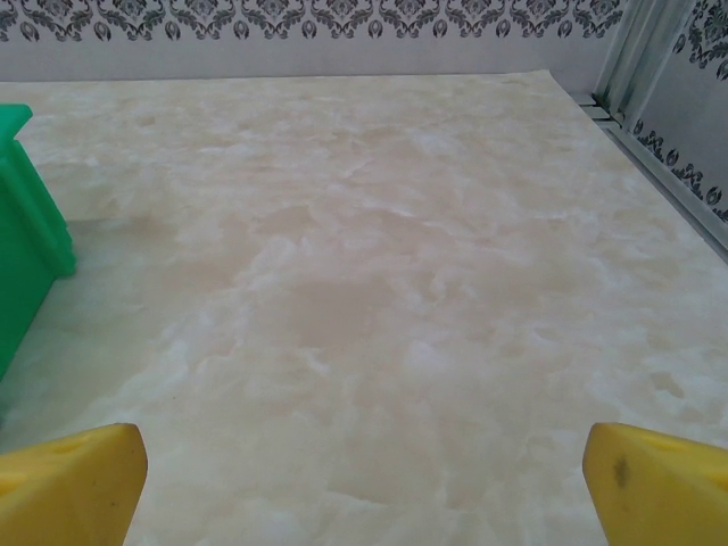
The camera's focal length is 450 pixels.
1. How far is the spot at (33, 526) from where the picture was taken (inches)? Tell me briefly.
About 2.5 in from the camera.
2. Which object lies further away from the lens, the spot at (415, 83) or the spot at (687, 423)? Tell me briefly.
The spot at (415, 83).
3. The spot at (374, 501): more than 3 in from the lens or not? Write 1 for yes and 0 for no.
1
4. dist the spot at (415, 83) to the spot at (687, 423) (inches)? Tell me briefly.
Just about 13.7 in.
5. Which one is closer up, the spot at (676, 302) or the spot at (488, 390)? Tell me briefly.
The nearer one is the spot at (488, 390).
